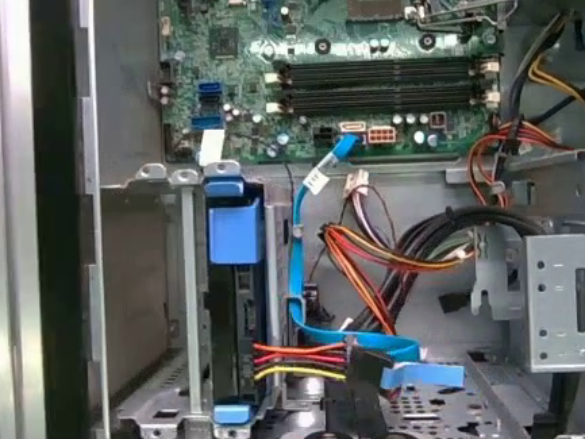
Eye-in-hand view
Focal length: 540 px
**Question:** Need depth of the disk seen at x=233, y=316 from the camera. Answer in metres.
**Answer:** 0.257 m

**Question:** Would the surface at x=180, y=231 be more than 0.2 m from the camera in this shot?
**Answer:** yes

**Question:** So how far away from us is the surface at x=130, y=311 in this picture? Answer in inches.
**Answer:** 13.2 in

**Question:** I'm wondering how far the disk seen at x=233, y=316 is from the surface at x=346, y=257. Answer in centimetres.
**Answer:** 10.4 cm

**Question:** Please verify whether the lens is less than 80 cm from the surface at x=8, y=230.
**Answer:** yes

